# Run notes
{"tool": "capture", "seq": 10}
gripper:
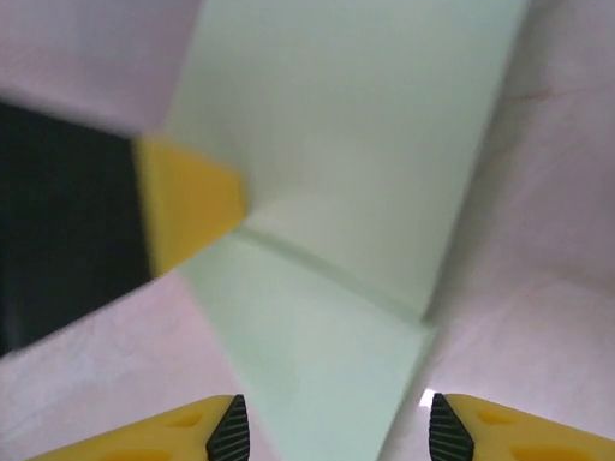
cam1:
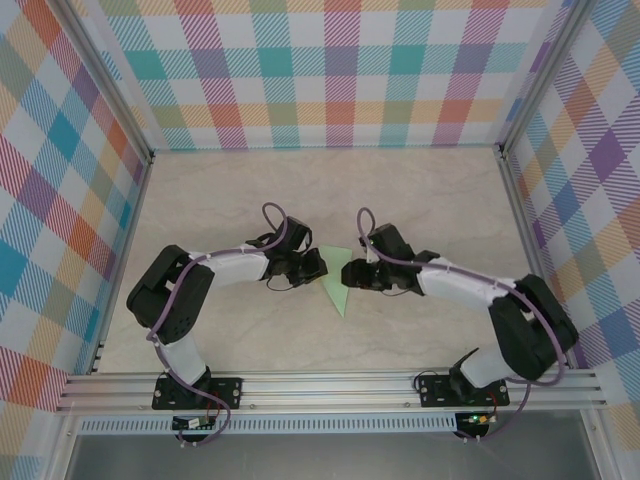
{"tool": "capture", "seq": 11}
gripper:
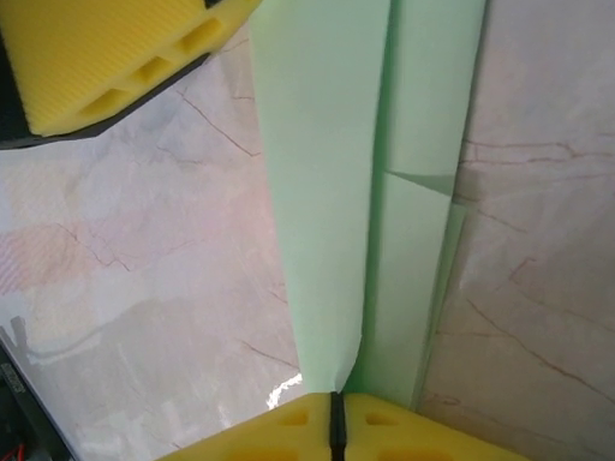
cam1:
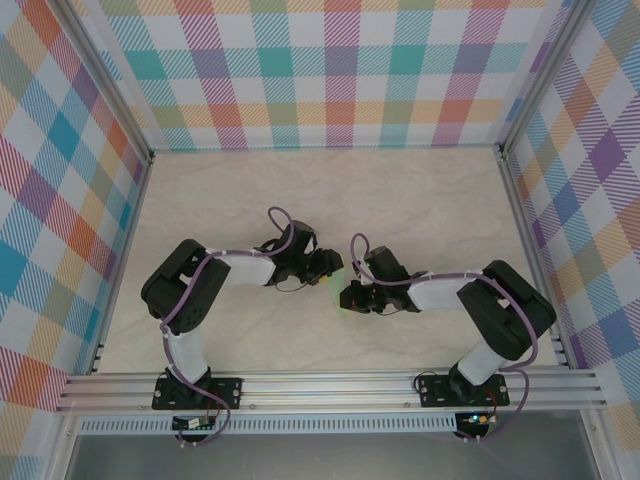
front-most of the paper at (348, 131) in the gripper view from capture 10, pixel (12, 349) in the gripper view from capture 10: pixel (12, 349) in the gripper view from capture 10
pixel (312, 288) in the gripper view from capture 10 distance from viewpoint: 153 mm
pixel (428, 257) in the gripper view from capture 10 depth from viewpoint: 139 mm
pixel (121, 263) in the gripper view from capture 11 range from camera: 175 mm
